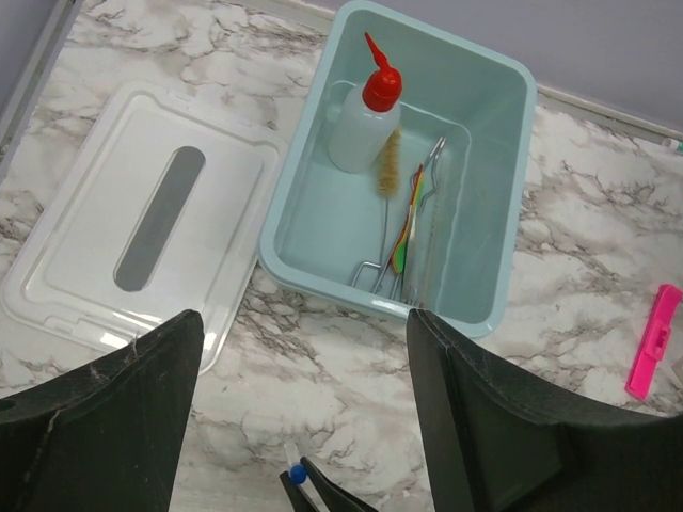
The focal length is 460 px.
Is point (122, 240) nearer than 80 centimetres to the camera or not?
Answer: yep
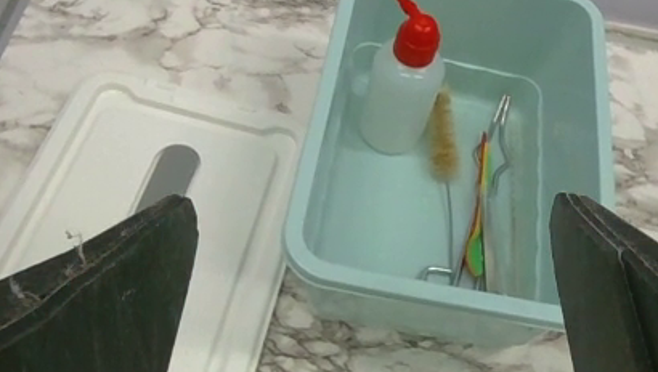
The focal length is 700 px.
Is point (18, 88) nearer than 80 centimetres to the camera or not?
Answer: yep
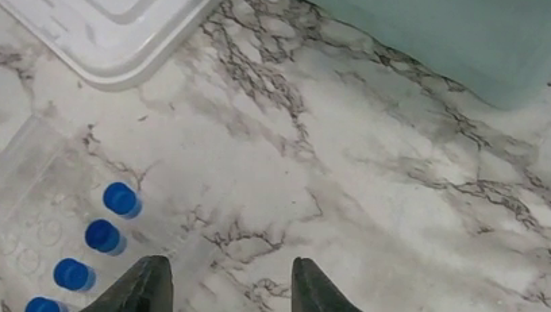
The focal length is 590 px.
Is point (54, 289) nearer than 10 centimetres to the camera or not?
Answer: nope
